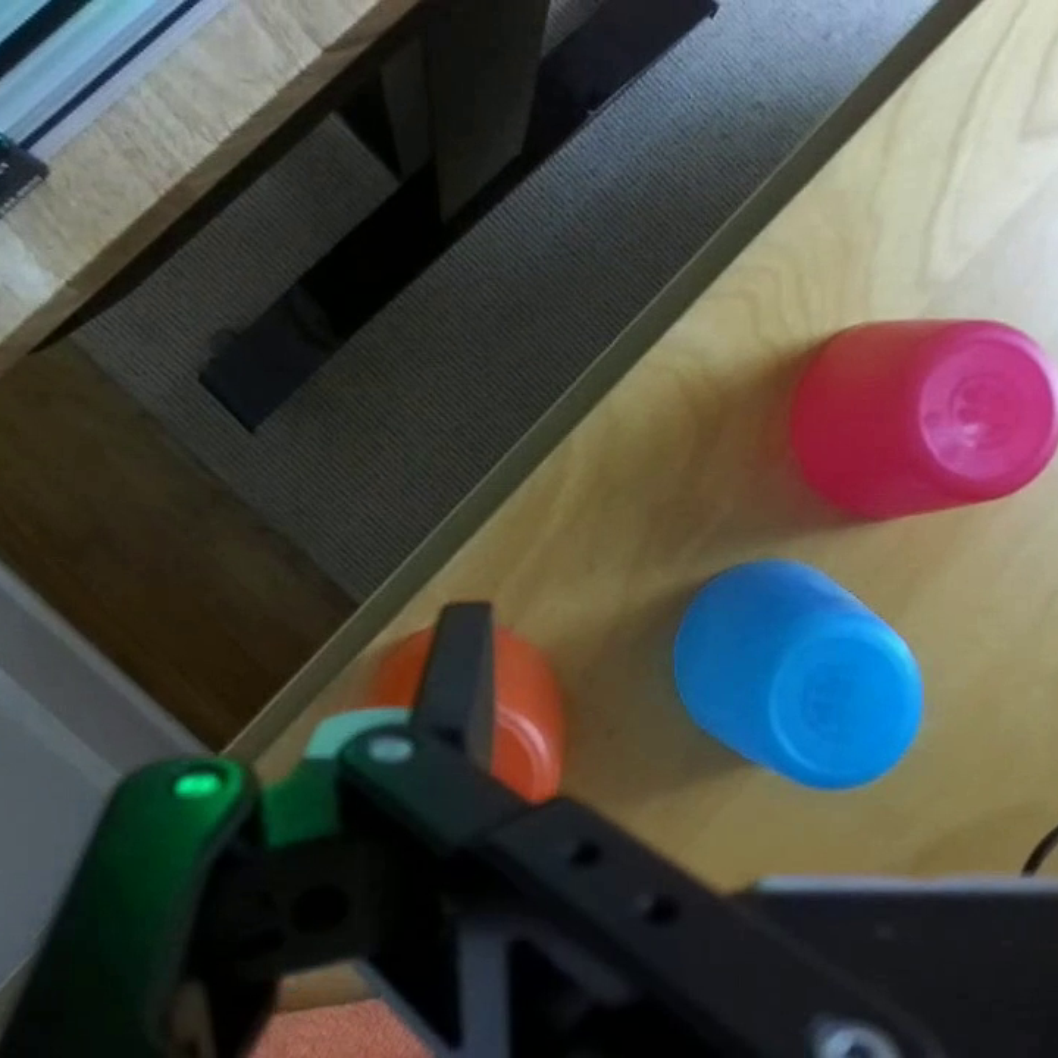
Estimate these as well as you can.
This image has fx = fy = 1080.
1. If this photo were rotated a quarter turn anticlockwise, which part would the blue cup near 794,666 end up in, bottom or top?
top
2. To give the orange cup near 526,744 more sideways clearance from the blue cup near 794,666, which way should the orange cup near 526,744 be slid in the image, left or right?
left
